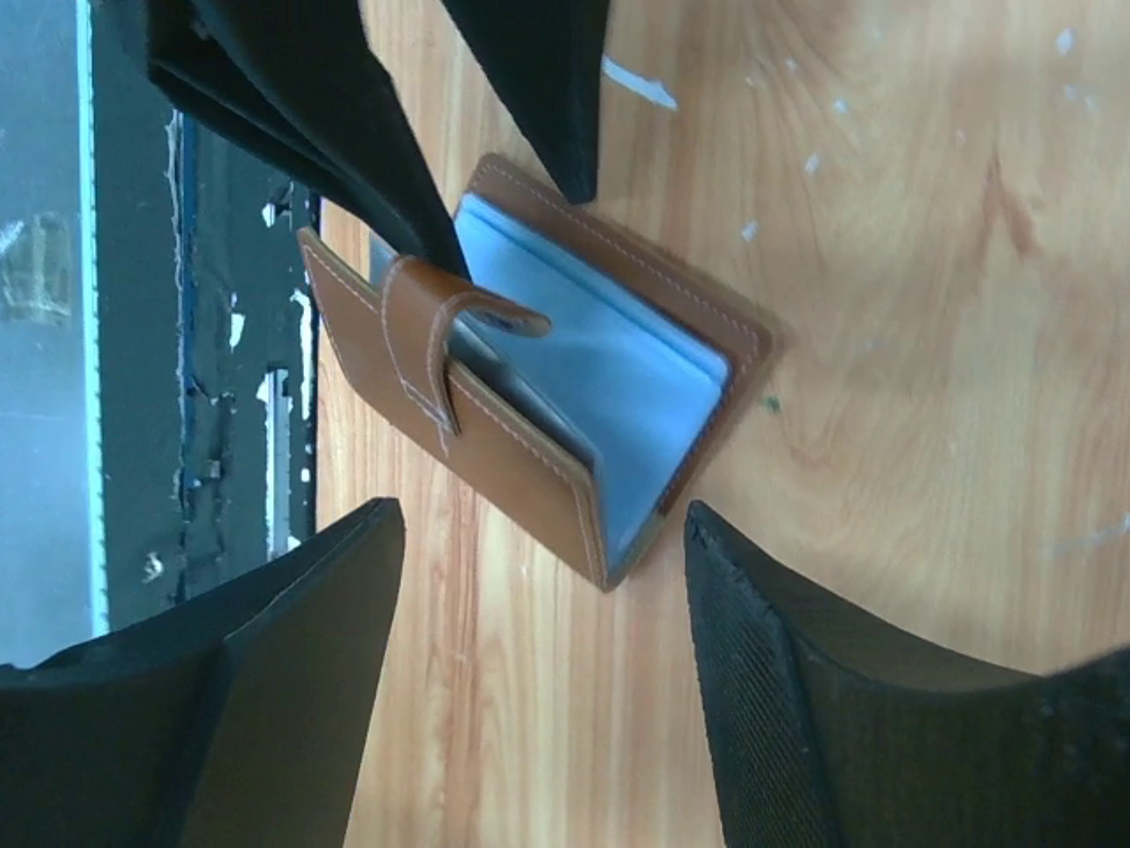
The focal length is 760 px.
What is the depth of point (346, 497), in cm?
26.1
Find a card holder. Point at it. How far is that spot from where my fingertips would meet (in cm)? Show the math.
Where the fingertips would meet: at (534, 519), depth ≈ 14.9 cm
Card holder: at (569, 375), depth ≈ 20.7 cm
Forward = object depth - fingertip depth = 20.7 - 14.9 = 5.8 cm
Right of the fingertips ≈ 0.7 cm
Down from the fingertips ≈ -3.1 cm
Straight-line distance = √(forward² + right² + down²) = √(5.8² + 0.7² + (-3.1)²) = 6.6 cm
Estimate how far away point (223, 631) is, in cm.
8.3
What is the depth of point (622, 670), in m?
0.218
